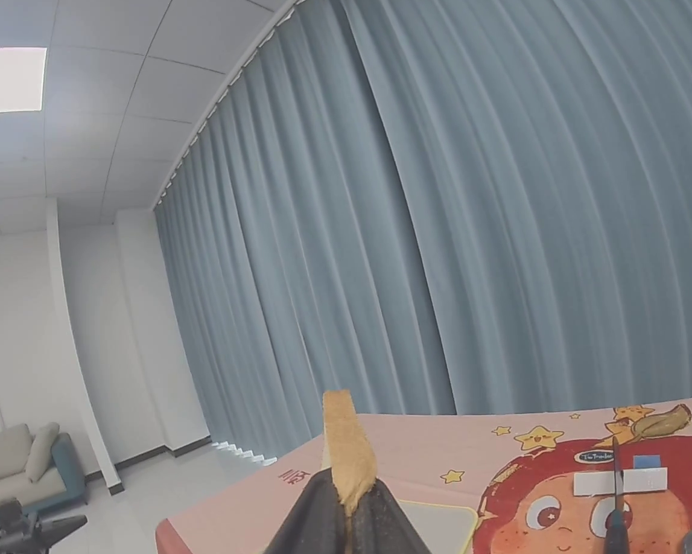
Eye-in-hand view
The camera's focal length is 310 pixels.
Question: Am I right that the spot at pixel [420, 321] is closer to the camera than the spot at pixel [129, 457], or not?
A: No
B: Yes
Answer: B

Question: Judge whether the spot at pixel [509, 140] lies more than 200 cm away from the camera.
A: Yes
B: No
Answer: B

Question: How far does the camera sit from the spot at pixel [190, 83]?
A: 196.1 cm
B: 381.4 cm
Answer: A

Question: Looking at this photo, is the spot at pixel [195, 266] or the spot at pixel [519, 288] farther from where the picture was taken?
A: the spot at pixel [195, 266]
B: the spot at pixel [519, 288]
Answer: A

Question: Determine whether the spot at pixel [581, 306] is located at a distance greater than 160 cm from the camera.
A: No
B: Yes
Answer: A

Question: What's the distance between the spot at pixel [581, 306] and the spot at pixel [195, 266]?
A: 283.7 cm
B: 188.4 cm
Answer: A

